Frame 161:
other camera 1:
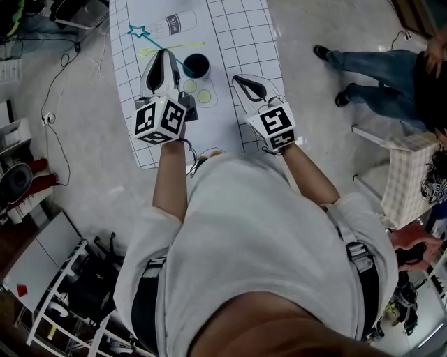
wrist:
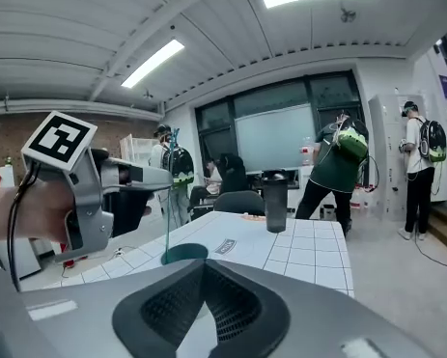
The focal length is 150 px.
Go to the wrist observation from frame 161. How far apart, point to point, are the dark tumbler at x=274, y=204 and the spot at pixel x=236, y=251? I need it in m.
0.20 metres
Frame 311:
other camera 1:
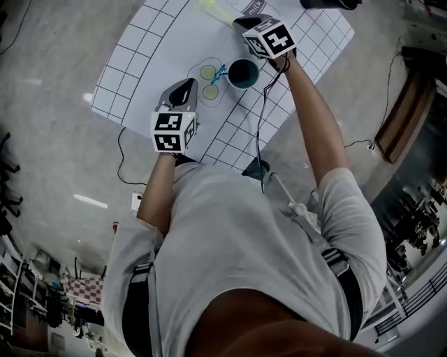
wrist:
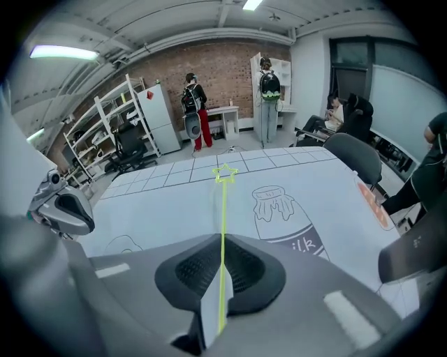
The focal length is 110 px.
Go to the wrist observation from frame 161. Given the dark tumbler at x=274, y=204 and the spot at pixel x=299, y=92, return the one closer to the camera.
the dark tumbler at x=274, y=204
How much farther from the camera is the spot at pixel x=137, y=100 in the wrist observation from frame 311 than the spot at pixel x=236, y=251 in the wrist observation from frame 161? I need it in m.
1.12 metres
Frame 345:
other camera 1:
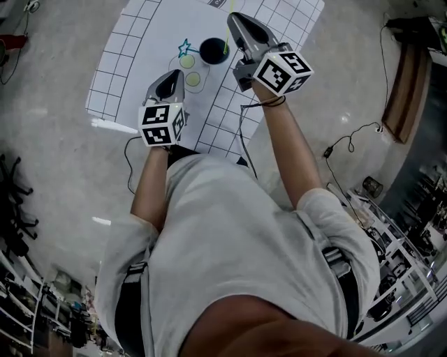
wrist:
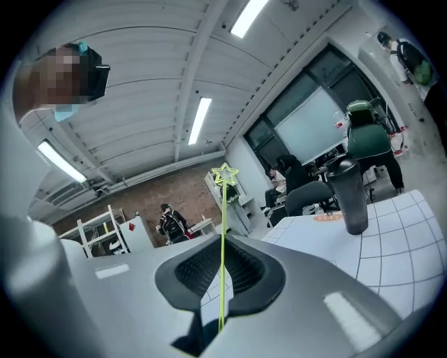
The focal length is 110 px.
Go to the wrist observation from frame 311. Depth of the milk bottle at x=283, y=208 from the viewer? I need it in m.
0.15 metres
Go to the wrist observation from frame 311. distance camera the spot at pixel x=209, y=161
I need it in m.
0.29 metres
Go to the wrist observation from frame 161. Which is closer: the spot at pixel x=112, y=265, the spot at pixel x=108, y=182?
the spot at pixel x=108, y=182
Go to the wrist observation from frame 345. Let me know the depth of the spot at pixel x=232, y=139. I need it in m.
3.58 metres
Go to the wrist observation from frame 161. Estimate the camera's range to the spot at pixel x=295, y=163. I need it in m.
2.91 metres
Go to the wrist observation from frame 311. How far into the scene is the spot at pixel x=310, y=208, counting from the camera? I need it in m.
0.14 metres
